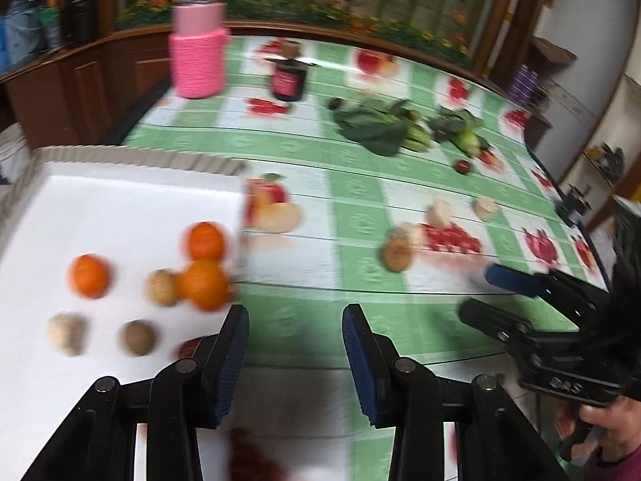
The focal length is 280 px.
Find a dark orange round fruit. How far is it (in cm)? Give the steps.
Location: (205, 241)
Edge pixels: (185, 240), (225, 243)
Size in the image = √((225 − 185)² + (243 − 240)²) = 40 px
Physical size ≈ 2.7 cm
Depth = focal length × physical size / size in the image = 280 × 2.7 / 40 = 18.9 cm
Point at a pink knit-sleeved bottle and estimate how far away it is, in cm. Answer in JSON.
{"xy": [198, 40], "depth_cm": 28.8}
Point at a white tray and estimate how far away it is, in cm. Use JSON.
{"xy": [124, 206], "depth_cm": 21.0}
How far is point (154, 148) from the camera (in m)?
0.280
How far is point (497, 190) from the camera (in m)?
0.340
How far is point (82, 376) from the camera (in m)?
0.125
